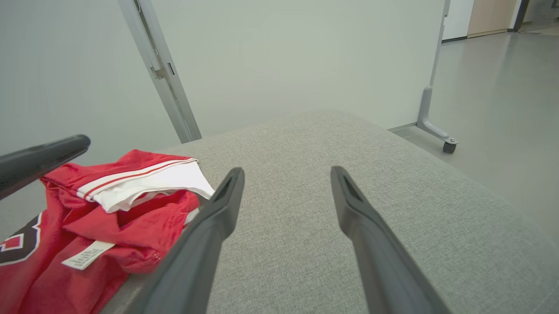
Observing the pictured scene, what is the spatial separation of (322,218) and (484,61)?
270.3cm

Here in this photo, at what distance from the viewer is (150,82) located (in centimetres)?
65.1

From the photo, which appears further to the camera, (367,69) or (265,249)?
(367,69)

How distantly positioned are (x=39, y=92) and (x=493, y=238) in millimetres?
1015

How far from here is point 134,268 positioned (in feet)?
0.61

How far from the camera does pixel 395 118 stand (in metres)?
0.96

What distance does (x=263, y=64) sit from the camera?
2.347 ft

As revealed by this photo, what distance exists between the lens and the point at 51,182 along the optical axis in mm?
235

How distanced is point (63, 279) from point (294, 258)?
207 millimetres

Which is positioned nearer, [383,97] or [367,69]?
[367,69]

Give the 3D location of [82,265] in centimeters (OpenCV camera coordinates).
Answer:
(-16.2, 9.1, 16.9)

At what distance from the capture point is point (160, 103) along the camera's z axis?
0.69m

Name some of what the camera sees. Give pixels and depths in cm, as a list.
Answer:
- metal post [161,78]: 65.9 cm
- wheeled frame leg [426,109]: 95.8 cm
- white label [83,255]: 18.0 cm

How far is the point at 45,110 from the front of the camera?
0.61m

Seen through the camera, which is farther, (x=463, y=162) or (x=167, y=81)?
(x=463, y=162)

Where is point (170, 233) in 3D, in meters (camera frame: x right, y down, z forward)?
(-0.107, 0.077, 0.210)

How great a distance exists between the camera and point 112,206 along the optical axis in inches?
8.65

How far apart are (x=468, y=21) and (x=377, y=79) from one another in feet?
10.99
